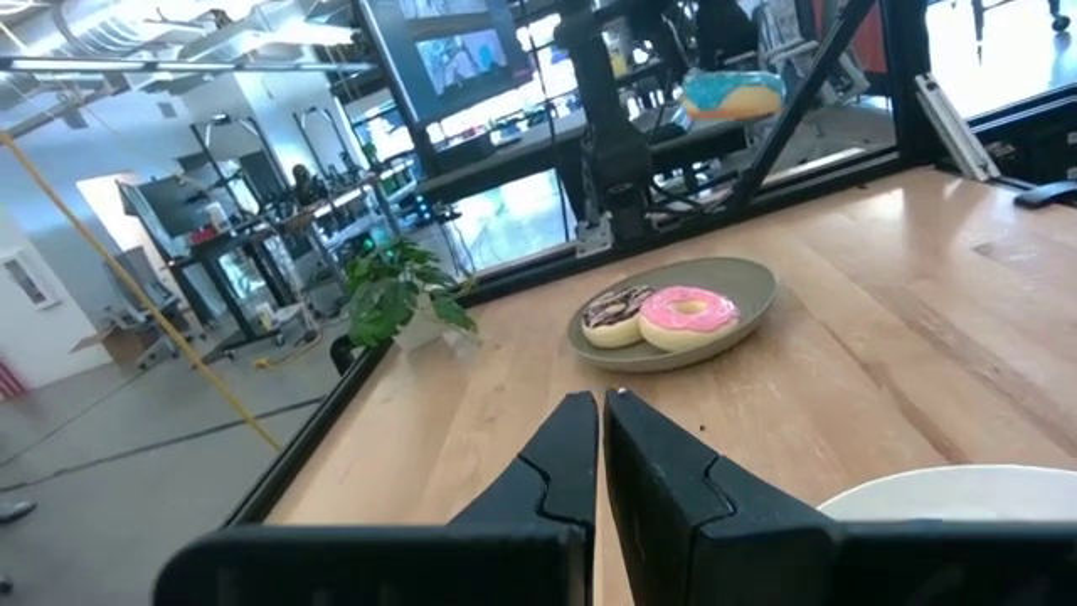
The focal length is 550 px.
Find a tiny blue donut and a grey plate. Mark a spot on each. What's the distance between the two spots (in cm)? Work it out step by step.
Tiny blue donut: at (727, 95), depth: about 39.9 cm
Grey plate: at (731, 276), depth: about 53.2 cm
Gap in the image plane: about 13.5 cm
Depth gap = 53.2 - 39.9 = 13.3 cm
Total distance = sqrt(gap in the image plane^2 + depth gap^2) = sqrt(13.5^2 + 13.3^2) = 19.0 cm
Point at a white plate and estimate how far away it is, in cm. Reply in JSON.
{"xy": [1018, 494], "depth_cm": 23.3}
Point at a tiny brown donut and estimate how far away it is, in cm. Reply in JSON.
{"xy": [611, 313], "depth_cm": 52.2}
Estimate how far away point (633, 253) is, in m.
0.732
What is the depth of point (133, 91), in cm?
399.5
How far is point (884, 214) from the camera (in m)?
0.571
